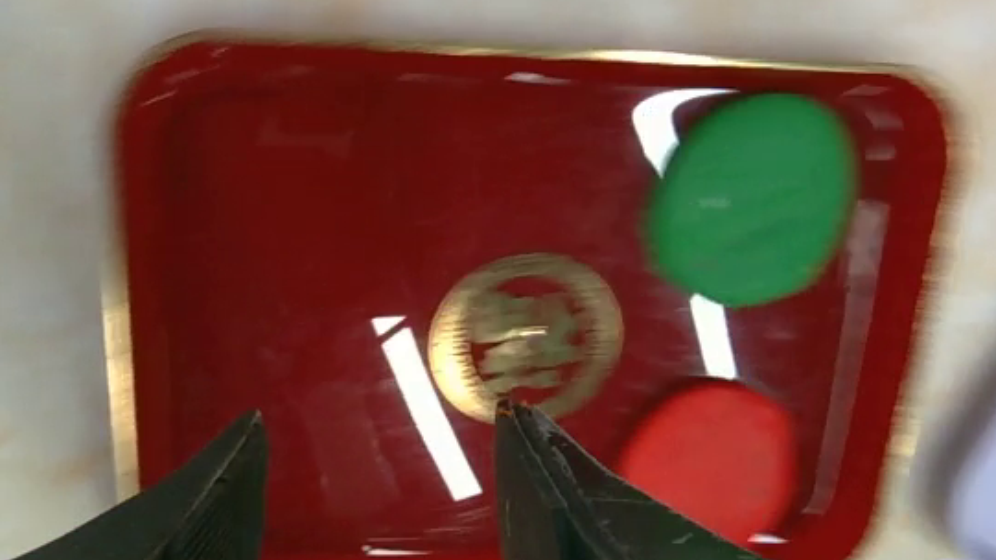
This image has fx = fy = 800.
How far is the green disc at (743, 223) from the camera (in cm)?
23.2
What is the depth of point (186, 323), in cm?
23.6
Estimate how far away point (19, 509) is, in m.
0.248
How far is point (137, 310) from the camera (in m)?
0.233
